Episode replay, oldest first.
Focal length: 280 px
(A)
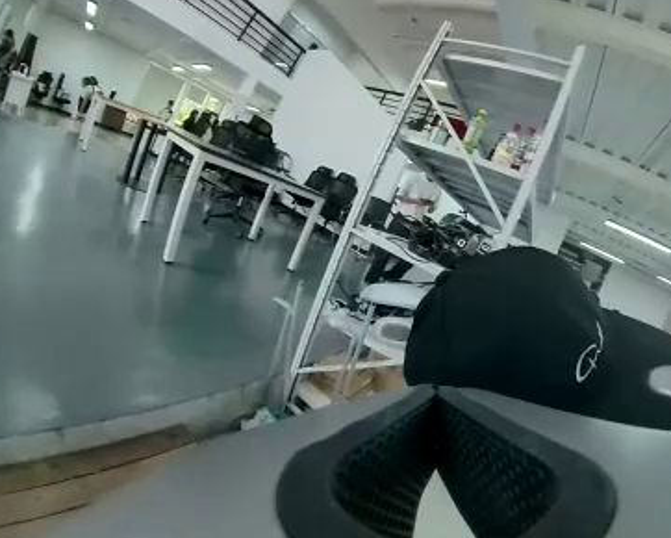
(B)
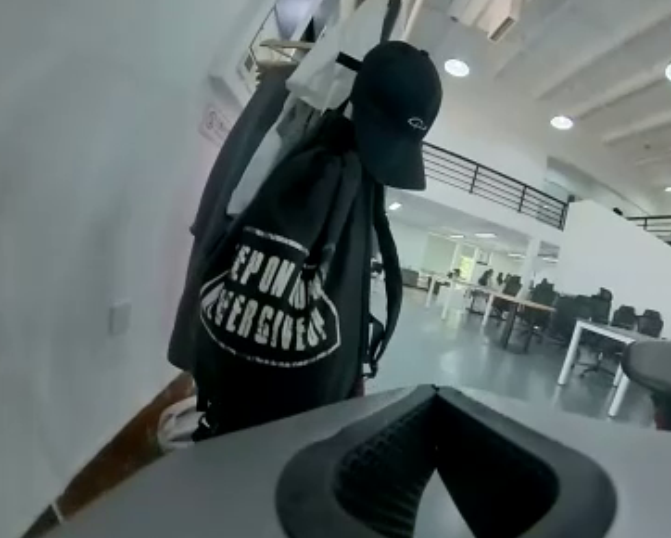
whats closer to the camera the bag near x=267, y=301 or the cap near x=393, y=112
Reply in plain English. That's the bag.
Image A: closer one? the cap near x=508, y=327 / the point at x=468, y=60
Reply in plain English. Closer: the cap near x=508, y=327
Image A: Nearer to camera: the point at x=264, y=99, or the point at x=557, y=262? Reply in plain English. The point at x=557, y=262 is nearer.
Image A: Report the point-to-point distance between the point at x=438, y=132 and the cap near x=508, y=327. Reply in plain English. It comes to 107.4 cm.
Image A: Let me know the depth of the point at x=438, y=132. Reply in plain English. 99.8 cm from the camera.
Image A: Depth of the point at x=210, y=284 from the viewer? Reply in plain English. I'd estimate 180.2 cm.
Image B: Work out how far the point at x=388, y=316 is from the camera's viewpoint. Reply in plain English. Close to 50.7 cm.
